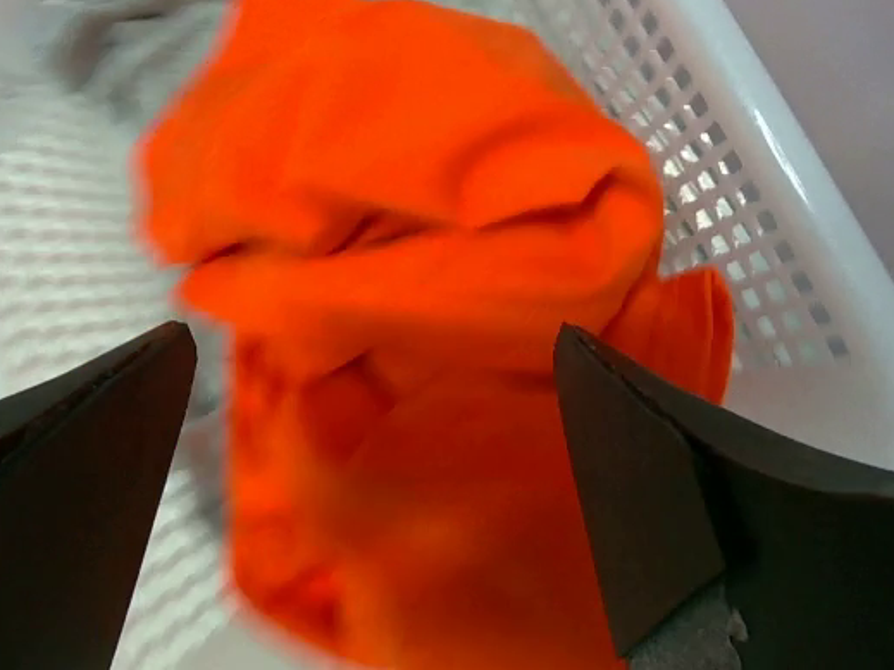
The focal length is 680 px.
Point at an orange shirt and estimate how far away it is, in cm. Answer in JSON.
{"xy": [419, 307], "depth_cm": 18.2}
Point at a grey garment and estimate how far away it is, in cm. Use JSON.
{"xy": [143, 42], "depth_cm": 31.1}
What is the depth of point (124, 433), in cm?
11.4
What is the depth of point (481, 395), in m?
0.20
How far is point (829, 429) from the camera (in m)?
0.20
